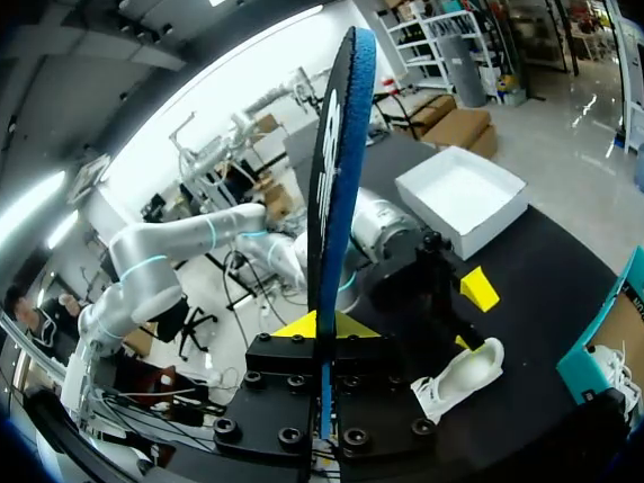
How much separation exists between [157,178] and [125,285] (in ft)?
16.731

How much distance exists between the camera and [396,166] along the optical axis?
105.5cm

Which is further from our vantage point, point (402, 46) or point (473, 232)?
point (402, 46)

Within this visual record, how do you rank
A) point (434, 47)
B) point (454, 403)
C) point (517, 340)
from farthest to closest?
point (434, 47)
point (517, 340)
point (454, 403)

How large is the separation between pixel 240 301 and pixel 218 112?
11.939 ft

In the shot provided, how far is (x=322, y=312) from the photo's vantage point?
8.7 cm

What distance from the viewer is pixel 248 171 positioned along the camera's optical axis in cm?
439.5

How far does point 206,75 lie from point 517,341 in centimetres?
510.5

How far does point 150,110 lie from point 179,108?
646 millimetres

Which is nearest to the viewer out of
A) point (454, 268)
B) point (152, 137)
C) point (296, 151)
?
point (454, 268)

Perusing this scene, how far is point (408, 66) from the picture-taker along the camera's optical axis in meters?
3.831

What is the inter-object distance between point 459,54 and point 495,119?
103.9 centimetres

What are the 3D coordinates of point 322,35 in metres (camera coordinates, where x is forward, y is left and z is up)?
(3.332, 0.017, 3.958)

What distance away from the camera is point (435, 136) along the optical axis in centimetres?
178.9

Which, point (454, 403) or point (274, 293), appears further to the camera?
point (274, 293)

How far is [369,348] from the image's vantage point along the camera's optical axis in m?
0.081

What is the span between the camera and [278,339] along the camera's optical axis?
88 millimetres

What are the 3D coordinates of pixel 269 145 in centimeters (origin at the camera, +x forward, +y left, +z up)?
(431.7, 103.2, 185.4)

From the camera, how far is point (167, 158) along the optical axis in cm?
395.1

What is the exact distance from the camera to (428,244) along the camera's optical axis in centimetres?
24.3

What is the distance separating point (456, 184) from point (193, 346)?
2695 millimetres

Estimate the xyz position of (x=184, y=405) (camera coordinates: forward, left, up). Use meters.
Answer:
(1.075, 0.892, -1.080)

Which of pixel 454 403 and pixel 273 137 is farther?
pixel 273 137
